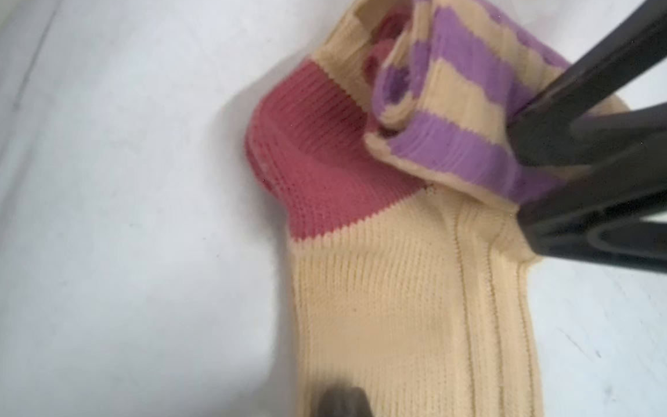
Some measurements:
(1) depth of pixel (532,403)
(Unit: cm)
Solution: 12
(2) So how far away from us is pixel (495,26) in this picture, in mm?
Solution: 93
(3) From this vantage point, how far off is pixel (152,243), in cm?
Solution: 9
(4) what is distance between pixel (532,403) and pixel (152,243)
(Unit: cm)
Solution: 12
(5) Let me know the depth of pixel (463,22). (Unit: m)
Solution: 0.09
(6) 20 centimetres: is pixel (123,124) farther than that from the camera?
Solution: no
